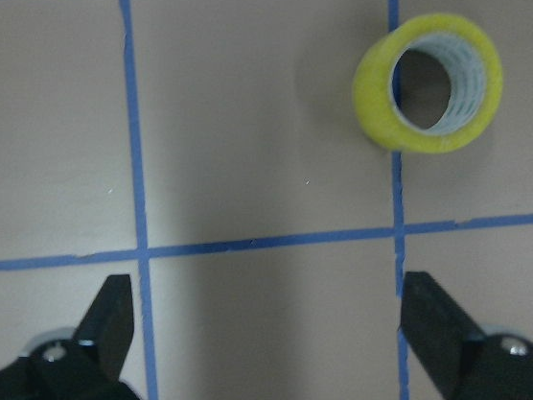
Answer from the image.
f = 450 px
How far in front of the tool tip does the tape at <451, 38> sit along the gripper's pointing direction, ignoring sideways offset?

23.9 cm

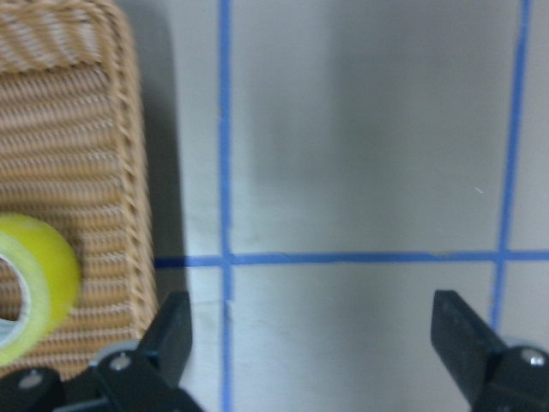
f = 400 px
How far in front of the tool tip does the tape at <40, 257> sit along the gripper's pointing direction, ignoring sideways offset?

14.2 cm

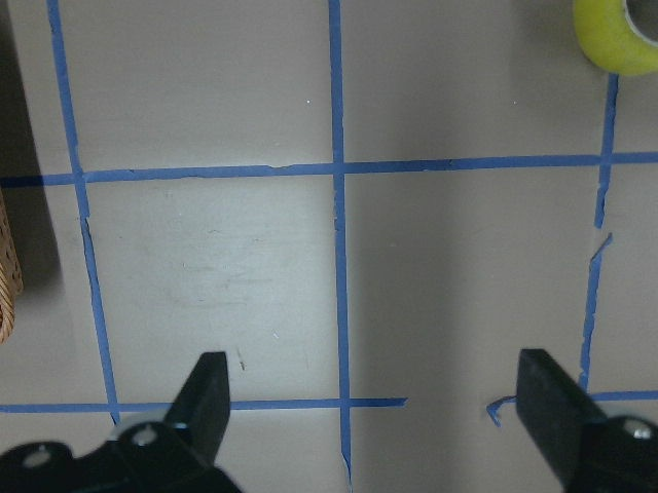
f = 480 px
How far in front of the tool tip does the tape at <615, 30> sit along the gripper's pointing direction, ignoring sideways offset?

24.5 cm

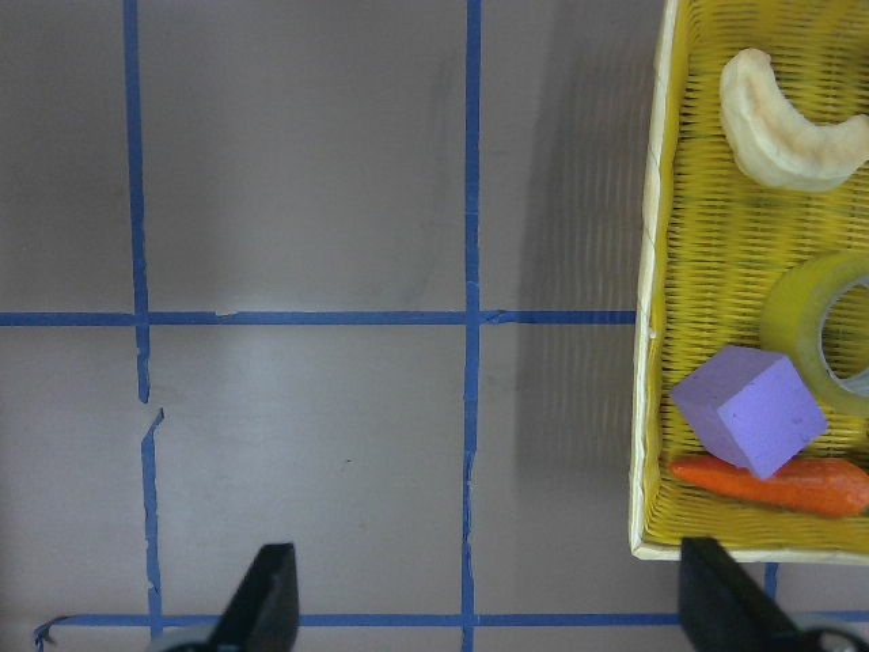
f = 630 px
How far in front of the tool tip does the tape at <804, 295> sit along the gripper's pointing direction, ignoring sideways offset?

26.8 cm

